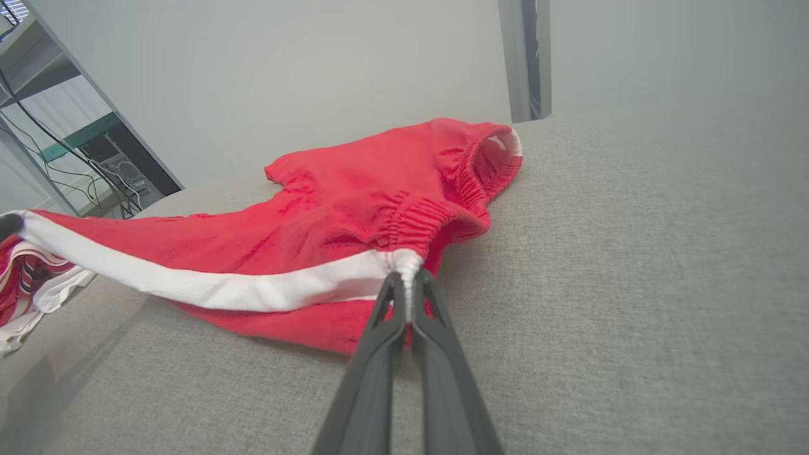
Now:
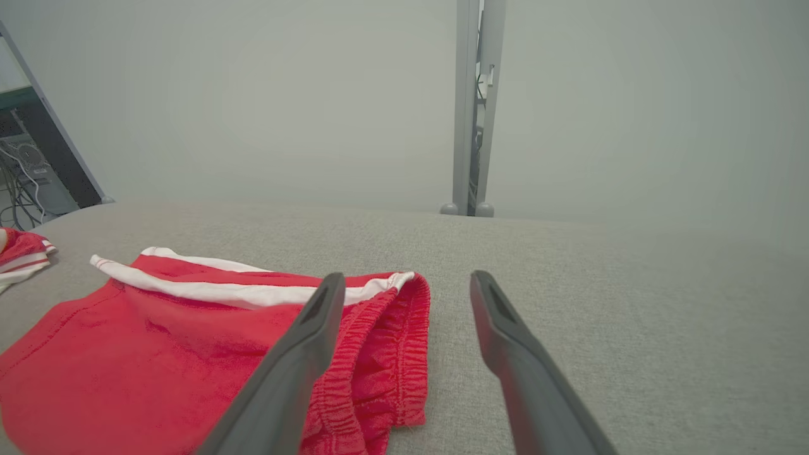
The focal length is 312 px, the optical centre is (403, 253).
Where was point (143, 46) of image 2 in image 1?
[181, 38]
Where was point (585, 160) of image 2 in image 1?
[681, 32]
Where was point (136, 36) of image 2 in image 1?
[173, 29]
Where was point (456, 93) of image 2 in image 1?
out of view
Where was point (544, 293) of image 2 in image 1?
[638, 177]
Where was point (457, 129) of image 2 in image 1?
[506, 33]
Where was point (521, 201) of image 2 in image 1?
[599, 107]
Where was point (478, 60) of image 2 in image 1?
out of view
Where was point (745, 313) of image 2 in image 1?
out of view
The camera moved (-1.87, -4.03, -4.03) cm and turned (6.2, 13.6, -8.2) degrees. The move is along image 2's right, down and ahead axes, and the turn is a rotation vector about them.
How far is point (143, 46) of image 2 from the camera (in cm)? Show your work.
Same point in image 1: (181, 38)
Lens distortion: too large to triangulate
Depth ~ 59.3 cm
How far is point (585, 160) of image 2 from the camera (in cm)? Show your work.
Same point in image 1: (681, 32)
Lens distortion: too large to triangulate
Depth ~ 57.7 cm
